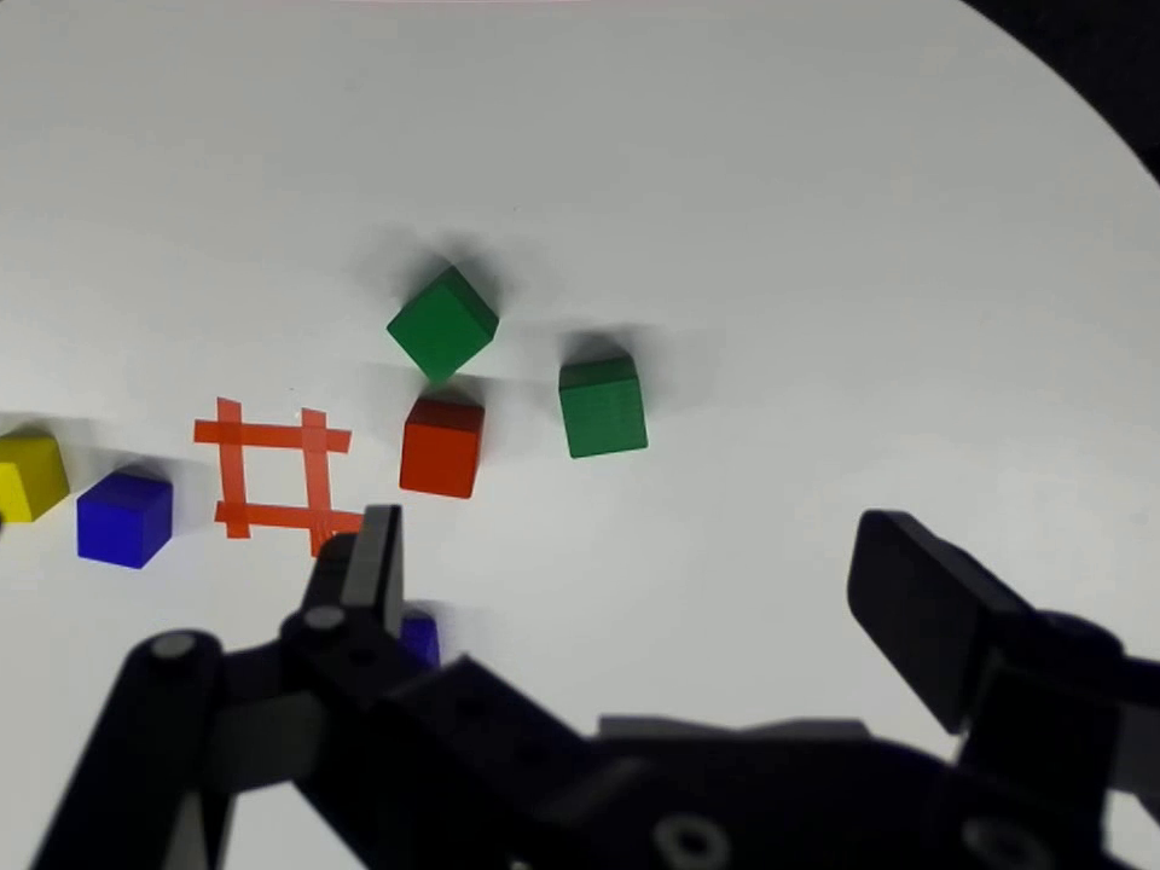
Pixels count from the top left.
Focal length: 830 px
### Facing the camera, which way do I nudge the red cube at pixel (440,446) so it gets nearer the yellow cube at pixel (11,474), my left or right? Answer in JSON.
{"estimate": "right"}

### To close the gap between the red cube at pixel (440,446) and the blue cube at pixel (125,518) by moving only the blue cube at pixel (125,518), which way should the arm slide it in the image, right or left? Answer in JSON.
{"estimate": "right"}

